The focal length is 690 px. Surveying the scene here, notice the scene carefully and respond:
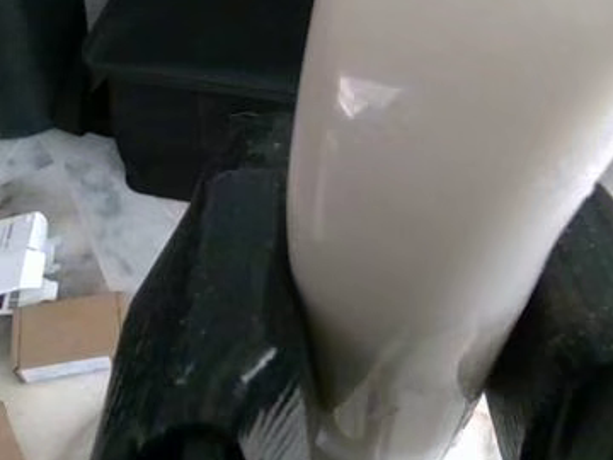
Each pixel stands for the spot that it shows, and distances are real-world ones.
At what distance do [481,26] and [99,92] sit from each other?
96.9 centimetres

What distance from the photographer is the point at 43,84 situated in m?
0.92

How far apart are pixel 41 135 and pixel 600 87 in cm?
102.3

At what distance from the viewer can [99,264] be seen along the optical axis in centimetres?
88.7

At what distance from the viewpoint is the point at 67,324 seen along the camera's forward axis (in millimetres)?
798

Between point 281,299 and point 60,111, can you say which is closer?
point 281,299

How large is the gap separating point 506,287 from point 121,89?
77.1 centimetres

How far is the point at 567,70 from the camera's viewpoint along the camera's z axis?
64mm

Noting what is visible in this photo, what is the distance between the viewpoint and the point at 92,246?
2.953ft

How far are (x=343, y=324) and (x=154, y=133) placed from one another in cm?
80.4

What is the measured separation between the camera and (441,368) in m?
0.06

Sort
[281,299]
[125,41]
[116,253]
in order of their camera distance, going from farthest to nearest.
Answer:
[116,253]
[125,41]
[281,299]

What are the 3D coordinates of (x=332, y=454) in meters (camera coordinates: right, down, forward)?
(0.003, 0.025, 0.082)

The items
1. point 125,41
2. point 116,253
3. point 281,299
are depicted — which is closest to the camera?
point 281,299

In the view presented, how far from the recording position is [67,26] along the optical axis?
0.88 m

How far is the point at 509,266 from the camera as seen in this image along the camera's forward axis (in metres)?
0.06

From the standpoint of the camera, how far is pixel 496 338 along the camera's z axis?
6.4 centimetres

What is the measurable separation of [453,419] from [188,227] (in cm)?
3.5

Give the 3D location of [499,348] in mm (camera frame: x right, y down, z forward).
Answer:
(18, 11, 66)

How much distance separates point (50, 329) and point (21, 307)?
0.05 metres

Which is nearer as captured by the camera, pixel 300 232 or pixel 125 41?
pixel 300 232

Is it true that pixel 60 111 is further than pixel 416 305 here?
Yes

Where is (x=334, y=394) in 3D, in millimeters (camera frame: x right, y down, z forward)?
(3, 16, 69)
